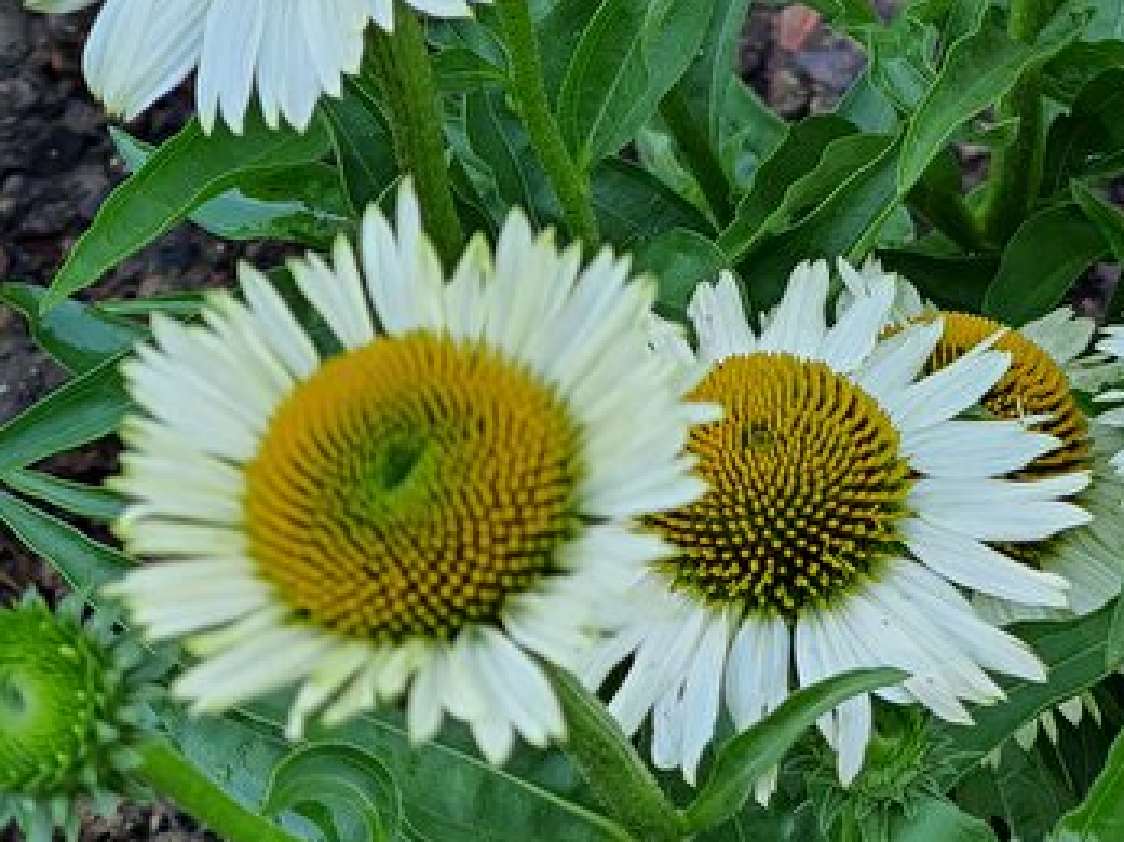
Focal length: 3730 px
The white coneflower at 403,477 measures 7 cm across.
The yellow flower center at 412,490 is approximately 4 cm in width.
The range from the camera to the yellow flower center at 412,490 is 45 cm.
Seen from the camera, the white coneflower at 403,477 lies at a depth of 46 cm.
